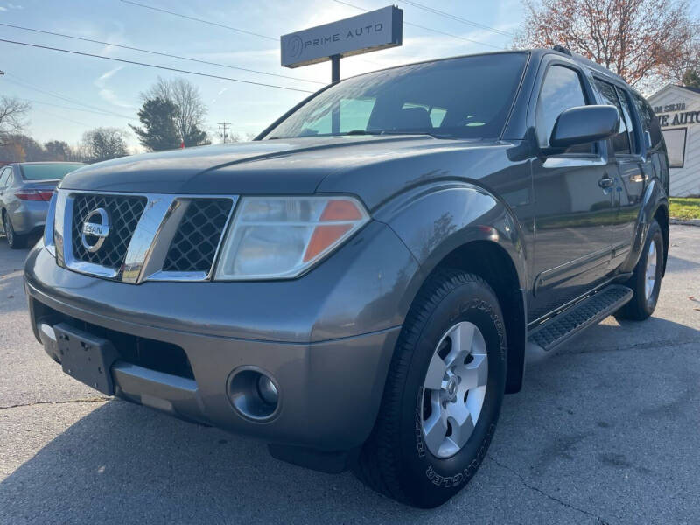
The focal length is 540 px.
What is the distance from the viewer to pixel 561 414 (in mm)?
2766

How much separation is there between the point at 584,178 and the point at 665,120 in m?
22.1

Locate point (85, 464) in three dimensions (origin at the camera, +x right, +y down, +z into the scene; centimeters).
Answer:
(-110, 84, 226)

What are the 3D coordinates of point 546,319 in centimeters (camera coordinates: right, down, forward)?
(105, 31, 289)

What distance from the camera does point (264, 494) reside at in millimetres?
2059

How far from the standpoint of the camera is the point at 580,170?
285 centimetres

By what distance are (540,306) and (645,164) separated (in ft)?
6.73

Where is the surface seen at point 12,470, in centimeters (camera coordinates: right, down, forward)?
(-138, 85, 220)

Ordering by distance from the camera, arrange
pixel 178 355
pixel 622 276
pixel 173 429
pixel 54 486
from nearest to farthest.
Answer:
1. pixel 178 355
2. pixel 54 486
3. pixel 173 429
4. pixel 622 276

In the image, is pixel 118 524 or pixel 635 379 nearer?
pixel 118 524

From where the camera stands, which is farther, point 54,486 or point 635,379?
point 635,379

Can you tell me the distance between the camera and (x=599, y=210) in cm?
309

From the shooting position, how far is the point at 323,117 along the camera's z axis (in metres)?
3.32

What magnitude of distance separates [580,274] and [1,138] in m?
63.3

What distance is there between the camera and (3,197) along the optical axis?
9.04 m

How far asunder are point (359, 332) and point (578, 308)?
2.17 metres

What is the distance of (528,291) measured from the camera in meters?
2.41

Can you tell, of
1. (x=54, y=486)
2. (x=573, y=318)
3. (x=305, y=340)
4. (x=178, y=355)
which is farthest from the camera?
(x=573, y=318)

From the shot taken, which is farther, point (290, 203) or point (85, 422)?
point (85, 422)

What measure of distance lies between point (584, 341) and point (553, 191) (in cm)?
189

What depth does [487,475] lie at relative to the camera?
7.25ft

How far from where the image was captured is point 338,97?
3.45 m

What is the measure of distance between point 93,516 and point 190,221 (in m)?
1.12
